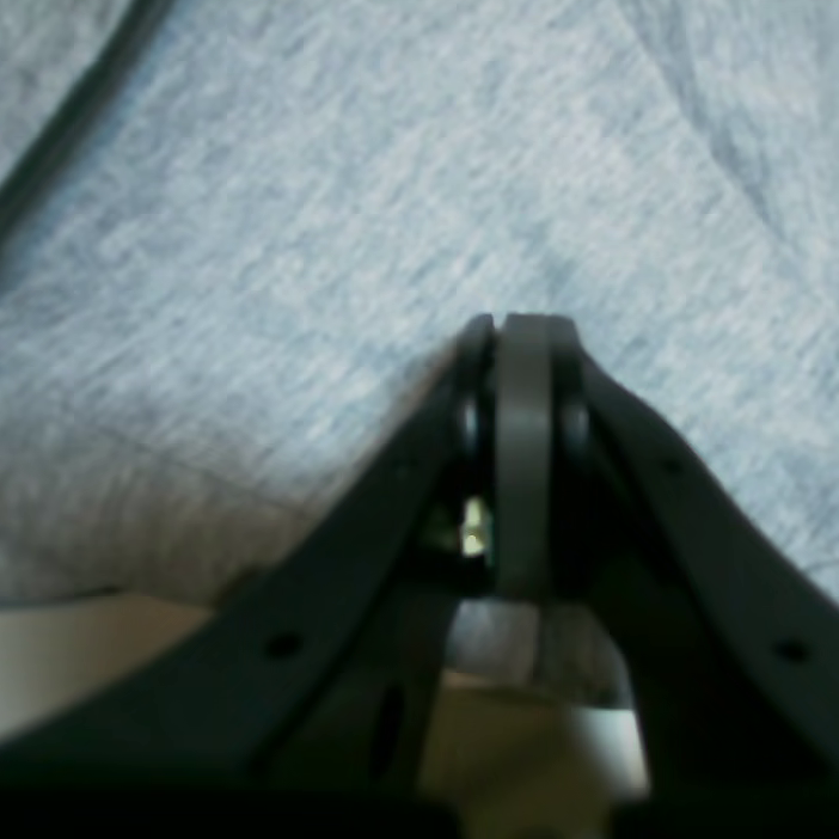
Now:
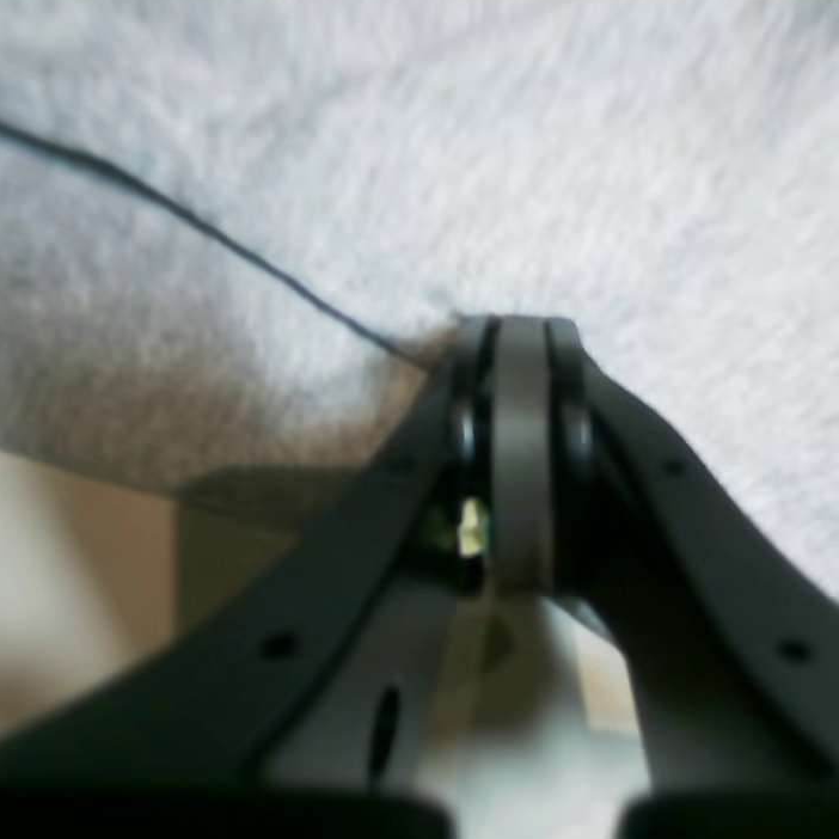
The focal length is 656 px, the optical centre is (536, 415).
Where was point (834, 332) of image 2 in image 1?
[389, 169]
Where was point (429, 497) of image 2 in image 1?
on the gripper
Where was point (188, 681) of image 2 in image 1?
on the gripper
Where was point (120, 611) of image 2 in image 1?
out of view
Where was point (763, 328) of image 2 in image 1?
[297, 187]
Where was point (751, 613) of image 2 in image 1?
on the gripper
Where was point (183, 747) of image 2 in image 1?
on the gripper
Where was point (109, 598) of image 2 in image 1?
out of view
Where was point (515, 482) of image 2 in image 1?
moved
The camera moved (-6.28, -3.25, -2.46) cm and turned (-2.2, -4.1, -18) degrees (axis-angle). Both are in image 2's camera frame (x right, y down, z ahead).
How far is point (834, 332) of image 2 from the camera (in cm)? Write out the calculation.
Same point in image 1: (389, 169)
Lens distortion: small
Corrected for the turn = (389, 169) rotated by (2.2, 4.1, 18) degrees = (522, 116)
Disparity in x = 522 - 834 = -312 px
Pixels from centre = 522 - 536 = -14 px
Depth = (focal length × move right - pixels from centre × move ahead) / disparity = (656 × (-6.28) - (-14) × (-2.46)) / (-312) = (-4119.68 - 34.44) / (-312) = -4154.12 / (-312) = 13.3 cm
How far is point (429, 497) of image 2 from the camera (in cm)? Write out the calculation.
Same point in image 1: it moves with the camera, so can't triangulate
Depth by eye ≈ 7.9 cm
